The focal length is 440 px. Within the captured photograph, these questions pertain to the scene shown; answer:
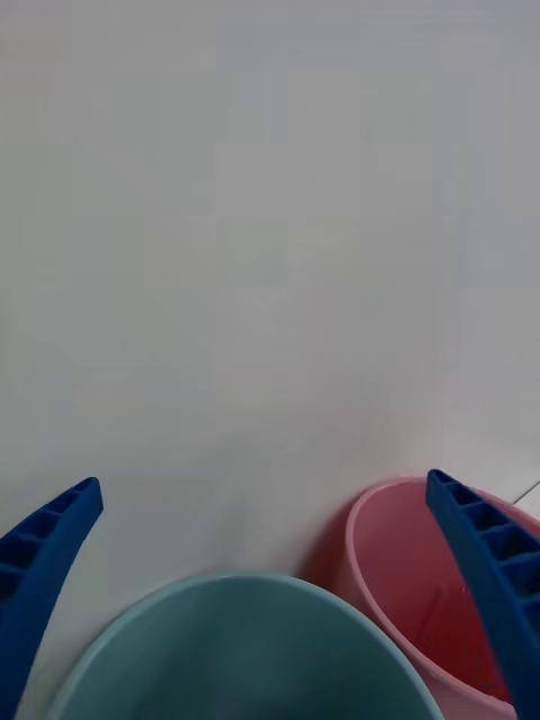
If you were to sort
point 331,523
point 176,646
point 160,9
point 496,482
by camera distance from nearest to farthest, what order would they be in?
point 160,9, point 176,646, point 331,523, point 496,482

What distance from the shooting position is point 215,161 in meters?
0.146

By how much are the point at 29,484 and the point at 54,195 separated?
0.098 meters

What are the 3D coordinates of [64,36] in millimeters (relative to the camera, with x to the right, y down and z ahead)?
(-50, -81, 108)

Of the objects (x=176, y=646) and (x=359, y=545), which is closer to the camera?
(x=176, y=646)

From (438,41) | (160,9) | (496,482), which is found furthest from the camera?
(496,482)

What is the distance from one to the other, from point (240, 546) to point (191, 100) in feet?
0.716

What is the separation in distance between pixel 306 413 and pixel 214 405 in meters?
0.063

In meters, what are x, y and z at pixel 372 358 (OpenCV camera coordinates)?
(0.060, -0.002, 0.252)

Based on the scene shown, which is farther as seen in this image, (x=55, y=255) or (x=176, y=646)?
(x=176, y=646)

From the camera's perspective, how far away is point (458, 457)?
0.414 metres

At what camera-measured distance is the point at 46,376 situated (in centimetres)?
14.1

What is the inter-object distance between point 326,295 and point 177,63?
111 mm

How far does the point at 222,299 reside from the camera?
0.561 feet

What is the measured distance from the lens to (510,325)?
0.354 metres

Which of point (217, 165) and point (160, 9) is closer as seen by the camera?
point (160, 9)

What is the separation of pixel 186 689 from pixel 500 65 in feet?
1.193

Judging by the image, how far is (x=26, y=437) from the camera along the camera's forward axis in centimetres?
14.5

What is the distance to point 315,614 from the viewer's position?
9.37 inches

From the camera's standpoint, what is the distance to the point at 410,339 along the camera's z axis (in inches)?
10.56

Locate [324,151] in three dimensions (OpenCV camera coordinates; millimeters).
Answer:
(22, -82, 171)

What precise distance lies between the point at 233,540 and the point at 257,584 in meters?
0.026

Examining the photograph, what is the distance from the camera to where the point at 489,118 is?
22.6 cm
